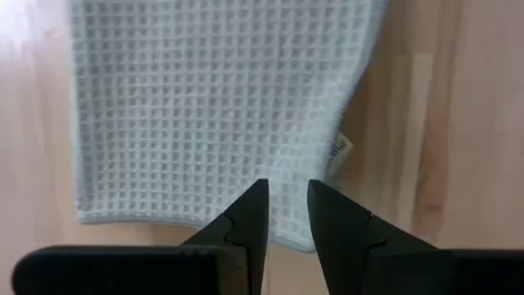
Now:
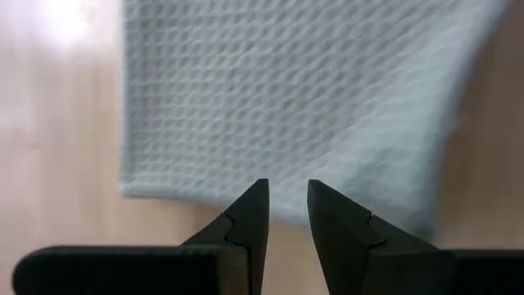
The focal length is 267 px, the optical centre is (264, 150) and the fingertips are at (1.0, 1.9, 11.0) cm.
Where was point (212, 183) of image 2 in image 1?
[165, 204]
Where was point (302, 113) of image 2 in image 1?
[235, 144]
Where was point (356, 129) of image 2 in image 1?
[278, 155]
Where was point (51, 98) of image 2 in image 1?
out of view
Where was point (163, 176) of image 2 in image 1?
[119, 202]
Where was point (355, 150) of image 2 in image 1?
[278, 172]
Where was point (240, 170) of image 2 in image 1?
[188, 193]
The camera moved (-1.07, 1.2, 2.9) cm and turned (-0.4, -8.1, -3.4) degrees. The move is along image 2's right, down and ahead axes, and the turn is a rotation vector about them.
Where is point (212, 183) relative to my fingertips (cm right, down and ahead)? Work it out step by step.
In image 1: (165, 204)
Lens distortion: small, but there's too little parallax to triangulate reliably
Depth ≈ 15.7 cm
Right of the camera = (x − centre x) × depth ÷ focal length = (212 − 264) × 15.7 ÷ 267 = -3.1 cm
Down from the camera = (y − centre y) × depth ÷ focal length = (183 − 150) × 15.7 ÷ 267 = 1.9 cm
Offset = (right, down, depth) − fingertips = (-3.1, 1.9, 15.7) − (1.0, 1.9, 11.0) = (-4.1, 0.0, 4.7) cm
Is that point where the fingertips would close? no
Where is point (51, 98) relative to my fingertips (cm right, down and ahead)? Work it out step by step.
In image 1: out of view, so can't triangulate
Depth ≈ 19.3 cm
Right of the camera ≈ -15.6 cm
Down from the camera ≈ -3.8 cm
Offset = (right, down, depth) − fingertips = (-15.6, -3.8, 19.3) − (1.0, 1.9, 11.0) = (-16.6, -5.7, 8.3) cm
Is that point where the fingertips would close? no
